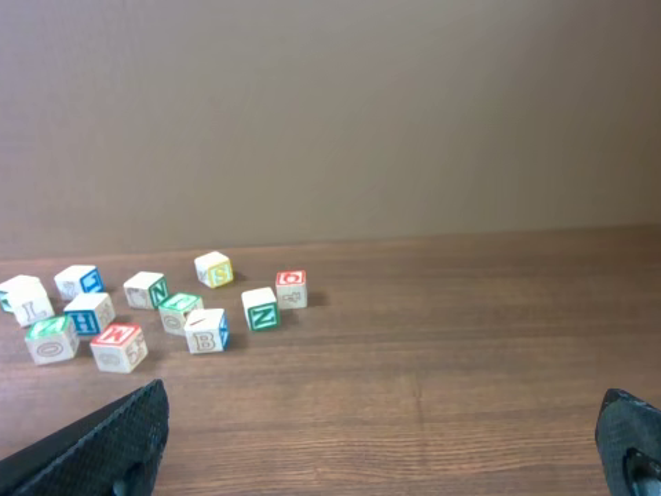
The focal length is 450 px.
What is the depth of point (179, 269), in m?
0.57
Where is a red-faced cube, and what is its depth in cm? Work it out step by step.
Position in the image: (119, 349)
Endpoints: (119, 324), (119, 372)
Size in pixels = 372 − 324 = 48 px
Physical size ≈ 4.2 cm
Depth = focal length × physical size ÷ size in pixels = 450 × 4.2 ÷ 48 = 39.4 cm
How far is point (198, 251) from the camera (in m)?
0.62
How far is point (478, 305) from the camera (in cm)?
47.9
